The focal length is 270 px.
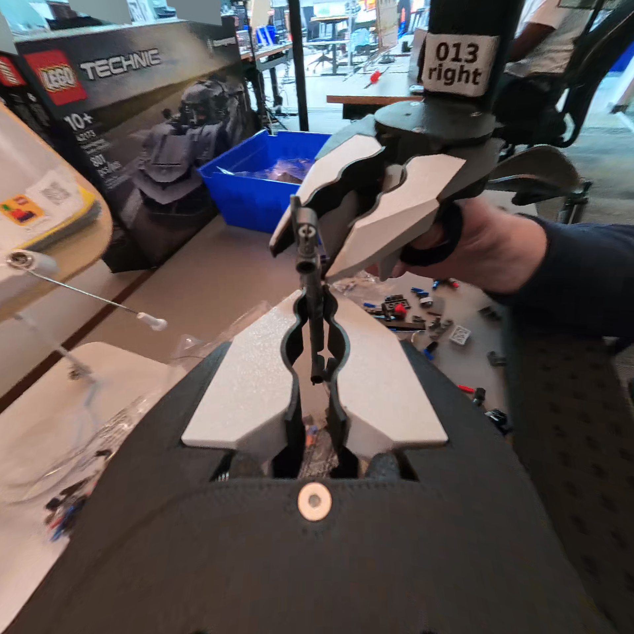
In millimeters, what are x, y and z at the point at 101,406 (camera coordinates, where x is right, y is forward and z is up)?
(-230, 284, -95)

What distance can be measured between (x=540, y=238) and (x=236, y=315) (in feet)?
1.109

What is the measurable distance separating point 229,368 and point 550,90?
2099 mm

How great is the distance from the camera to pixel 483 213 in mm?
199

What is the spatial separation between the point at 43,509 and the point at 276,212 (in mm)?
425

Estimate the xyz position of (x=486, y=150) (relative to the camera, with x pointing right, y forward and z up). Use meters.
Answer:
(0.092, 0.144, 0.090)

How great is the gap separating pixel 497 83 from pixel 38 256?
0.303 m

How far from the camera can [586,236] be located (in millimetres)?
237

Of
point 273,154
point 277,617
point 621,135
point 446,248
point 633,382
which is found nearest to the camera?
point 277,617

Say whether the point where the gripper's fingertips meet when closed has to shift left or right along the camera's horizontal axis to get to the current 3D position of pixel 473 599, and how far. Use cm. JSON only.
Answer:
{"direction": "right", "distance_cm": 2.3}

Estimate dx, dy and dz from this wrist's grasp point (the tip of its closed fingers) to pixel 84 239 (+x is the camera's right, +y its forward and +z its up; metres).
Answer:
(-0.175, 0.048, 0.043)

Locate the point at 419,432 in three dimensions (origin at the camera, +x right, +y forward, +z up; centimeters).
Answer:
(2.5, 6.5, -2.8)

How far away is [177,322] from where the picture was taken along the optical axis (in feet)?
1.179

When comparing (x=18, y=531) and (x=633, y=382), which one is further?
(x=633, y=382)

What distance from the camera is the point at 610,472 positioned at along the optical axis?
0.204 metres

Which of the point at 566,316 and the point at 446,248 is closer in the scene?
the point at 446,248

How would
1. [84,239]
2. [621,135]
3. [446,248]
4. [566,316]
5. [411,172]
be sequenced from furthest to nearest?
[621,135] > [566,316] > [84,239] > [446,248] > [411,172]

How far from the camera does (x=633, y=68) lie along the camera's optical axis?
2.643 meters

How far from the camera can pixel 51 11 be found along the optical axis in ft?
7.979

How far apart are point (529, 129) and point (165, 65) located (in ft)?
6.177

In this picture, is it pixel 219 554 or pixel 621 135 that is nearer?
pixel 219 554

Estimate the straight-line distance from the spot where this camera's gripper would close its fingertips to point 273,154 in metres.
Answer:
0.550

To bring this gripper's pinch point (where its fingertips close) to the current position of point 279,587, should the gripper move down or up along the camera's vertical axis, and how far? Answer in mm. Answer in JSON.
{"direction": "down", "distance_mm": 56}

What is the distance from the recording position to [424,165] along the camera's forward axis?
140mm

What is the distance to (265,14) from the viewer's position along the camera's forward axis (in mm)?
2487

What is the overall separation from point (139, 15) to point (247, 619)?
3.786m

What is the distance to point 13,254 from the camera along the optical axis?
16.0 cm
